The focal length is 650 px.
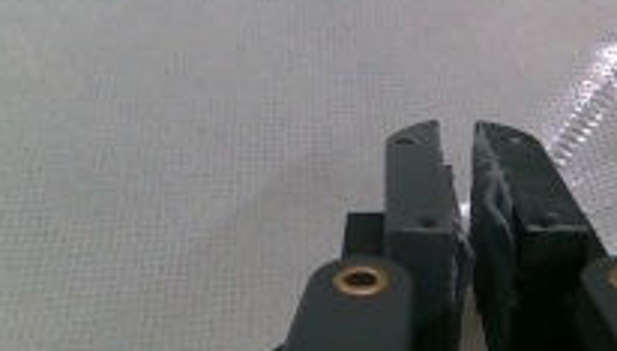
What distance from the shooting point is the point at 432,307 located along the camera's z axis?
79mm

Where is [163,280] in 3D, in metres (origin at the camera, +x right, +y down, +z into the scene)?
(-0.029, 0.022, 0.139)

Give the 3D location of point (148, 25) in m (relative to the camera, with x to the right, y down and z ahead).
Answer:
(-0.039, -0.037, 0.166)

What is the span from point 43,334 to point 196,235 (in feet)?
0.113

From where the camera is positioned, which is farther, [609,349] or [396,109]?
[396,109]

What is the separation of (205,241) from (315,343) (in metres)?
0.081

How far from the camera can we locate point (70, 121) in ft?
0.508

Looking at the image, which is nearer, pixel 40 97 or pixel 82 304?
pixel 82 304

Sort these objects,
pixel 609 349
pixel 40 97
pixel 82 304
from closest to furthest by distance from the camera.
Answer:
pixel 609 349
pixel 82 304
pixel 40 97

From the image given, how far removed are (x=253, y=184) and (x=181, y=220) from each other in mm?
17

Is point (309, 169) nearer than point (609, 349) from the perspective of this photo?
No

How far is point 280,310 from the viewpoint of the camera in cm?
12.9

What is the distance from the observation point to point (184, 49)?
0.536ft

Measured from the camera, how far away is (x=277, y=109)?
0.514 ft

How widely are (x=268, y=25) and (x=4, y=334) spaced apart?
9.0 cm

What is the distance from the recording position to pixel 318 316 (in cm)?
6.9

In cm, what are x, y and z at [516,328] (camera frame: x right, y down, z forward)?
(2.6, 1.9, 7.9)

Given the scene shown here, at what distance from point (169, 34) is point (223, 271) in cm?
6.2

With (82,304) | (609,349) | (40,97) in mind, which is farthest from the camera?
(40,97)

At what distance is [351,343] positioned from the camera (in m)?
0.064

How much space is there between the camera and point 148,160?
0.151 meters

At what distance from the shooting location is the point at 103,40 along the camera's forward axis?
16.4 cm

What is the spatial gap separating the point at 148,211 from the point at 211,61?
0.133 ft
